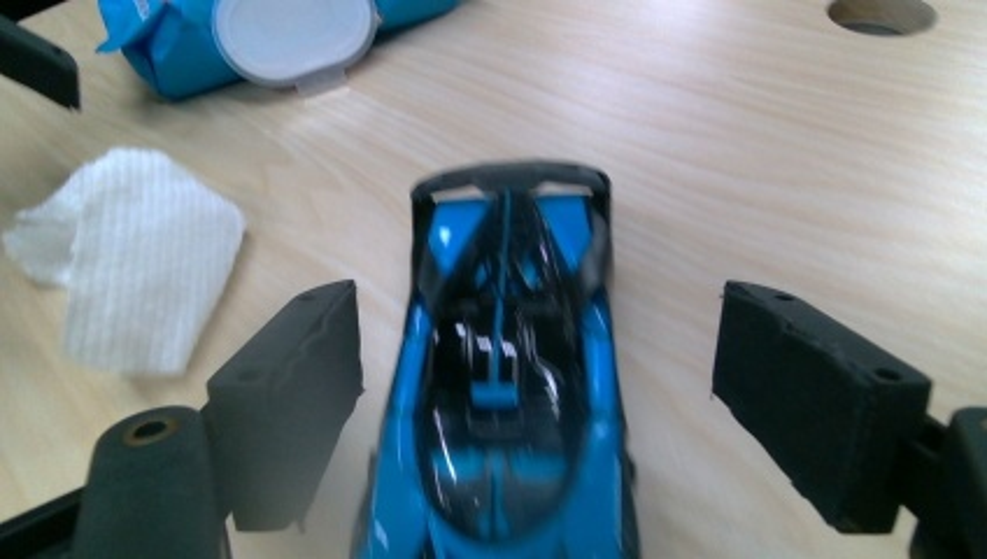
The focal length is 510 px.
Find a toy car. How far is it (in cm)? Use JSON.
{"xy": [501, 466], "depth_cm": 12.0}
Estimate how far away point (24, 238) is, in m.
0.21
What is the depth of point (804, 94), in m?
0.23
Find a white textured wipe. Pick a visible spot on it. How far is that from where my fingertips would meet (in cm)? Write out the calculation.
Where the fingertips would meet: at (532, 308), depth ≈ 11.2 cm
White textured wipe: at (129, 238), depth ≈ 17.3 cm
Ahead = object depth − fingertip depth = 17.3 − 11.2 = 6.1 cm
Right of the fingertips ≈ -13.4 cm
Down from the fingertips ≈ -2.0 cm
Total distance = √(ahead² + right² + down²) = √(6.1² + (-13.4)² + (-2.0)²) = 14.9 cm
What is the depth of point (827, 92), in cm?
23.2
